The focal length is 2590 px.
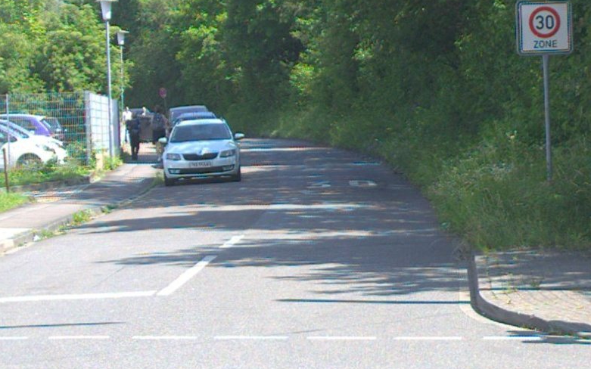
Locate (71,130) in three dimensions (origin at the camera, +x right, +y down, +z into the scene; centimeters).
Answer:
(-617, -147, 7150)

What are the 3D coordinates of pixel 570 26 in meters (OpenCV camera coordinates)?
(3.32, -1.89, 31.27)

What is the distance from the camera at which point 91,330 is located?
21178 millimetres

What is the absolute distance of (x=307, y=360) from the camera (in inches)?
747

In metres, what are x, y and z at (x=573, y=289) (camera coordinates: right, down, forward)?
(2.48, 0.93, 23.09)

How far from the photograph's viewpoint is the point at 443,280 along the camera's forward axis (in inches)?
1022

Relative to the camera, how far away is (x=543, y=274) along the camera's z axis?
2469 cm

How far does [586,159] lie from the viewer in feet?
104

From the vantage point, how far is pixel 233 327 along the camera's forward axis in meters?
21.6

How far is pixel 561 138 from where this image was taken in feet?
129

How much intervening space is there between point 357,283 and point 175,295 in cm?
192

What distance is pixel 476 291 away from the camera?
80.4 ft

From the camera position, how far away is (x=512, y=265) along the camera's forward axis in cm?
2624
